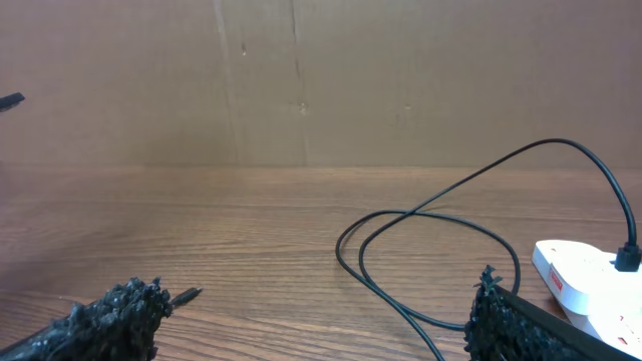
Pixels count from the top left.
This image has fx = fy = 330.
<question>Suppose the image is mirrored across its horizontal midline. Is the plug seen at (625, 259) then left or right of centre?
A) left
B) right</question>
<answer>B</answer>
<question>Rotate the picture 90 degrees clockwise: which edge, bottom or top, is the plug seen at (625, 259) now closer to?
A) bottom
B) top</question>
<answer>A</answer>
